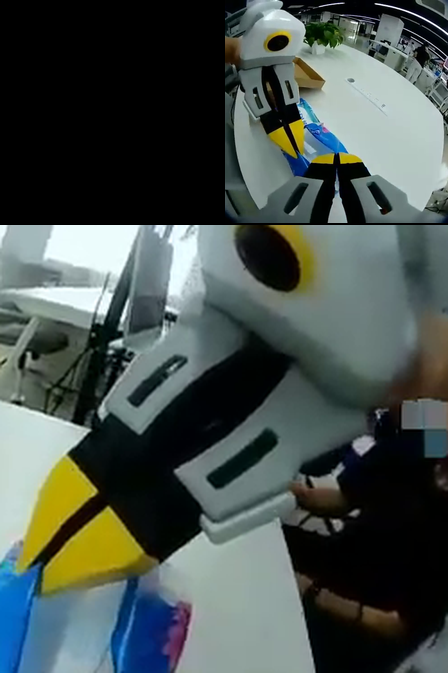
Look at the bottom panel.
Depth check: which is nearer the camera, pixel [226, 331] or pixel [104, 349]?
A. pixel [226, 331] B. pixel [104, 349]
A

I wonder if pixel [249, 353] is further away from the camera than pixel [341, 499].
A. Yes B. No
B

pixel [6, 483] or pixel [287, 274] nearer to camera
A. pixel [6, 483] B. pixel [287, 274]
B

